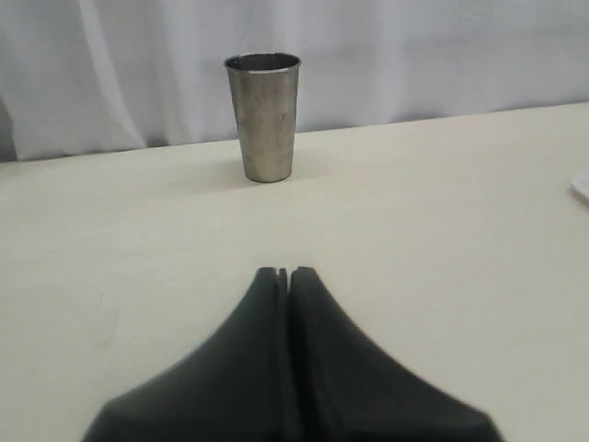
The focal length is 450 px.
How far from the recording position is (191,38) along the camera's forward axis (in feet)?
1.964

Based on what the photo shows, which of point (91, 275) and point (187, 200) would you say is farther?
point (187, 200)

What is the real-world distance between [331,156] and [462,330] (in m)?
0.325

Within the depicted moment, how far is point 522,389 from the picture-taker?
0.977ft

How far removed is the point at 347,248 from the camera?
0.435 m

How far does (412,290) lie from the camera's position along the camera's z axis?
0.382m

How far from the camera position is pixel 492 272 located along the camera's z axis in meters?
0.399

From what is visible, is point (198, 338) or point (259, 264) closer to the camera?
point (198, 338)

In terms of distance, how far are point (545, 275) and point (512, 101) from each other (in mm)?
449

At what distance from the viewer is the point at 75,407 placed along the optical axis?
29.7 cm

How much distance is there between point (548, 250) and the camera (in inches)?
16.63

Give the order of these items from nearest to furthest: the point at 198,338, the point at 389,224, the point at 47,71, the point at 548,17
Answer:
the point at 198,338
the point at 389,224
the point at 47,71
the point at 548,17

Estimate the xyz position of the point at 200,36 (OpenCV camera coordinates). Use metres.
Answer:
(-0.122, -0.216, 0.599)

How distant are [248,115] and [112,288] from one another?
0.229m

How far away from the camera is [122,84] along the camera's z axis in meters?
0.610

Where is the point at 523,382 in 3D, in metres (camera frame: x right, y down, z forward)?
(0.152, 0.120, 0.302)

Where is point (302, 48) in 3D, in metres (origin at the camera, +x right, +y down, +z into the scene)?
(0.013, -0.213, 0.637)

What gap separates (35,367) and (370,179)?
1.277 ft

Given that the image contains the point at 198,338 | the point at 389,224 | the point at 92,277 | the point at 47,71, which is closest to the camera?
the point at 198,338

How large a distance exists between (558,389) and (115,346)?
0.307 meters

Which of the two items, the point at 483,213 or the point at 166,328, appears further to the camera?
the point at 483,213

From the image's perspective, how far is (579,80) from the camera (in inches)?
29.79

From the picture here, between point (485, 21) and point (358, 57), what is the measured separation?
0.641 feet
